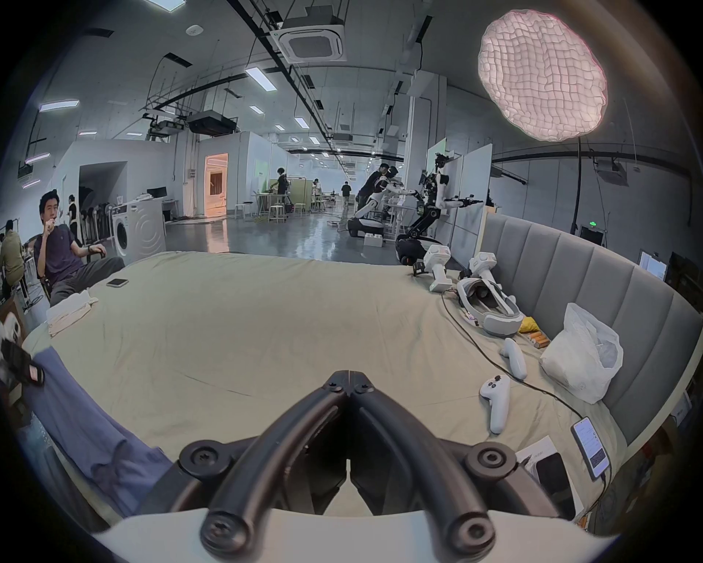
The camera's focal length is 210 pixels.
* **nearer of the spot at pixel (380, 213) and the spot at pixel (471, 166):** The spot at pixel (471, 166).
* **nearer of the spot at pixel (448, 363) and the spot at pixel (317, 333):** The spot at pixel (448, 363).
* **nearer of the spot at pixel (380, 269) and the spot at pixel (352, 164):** The spot at pixel (380, 269).
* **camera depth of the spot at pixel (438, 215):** 2.46 m.
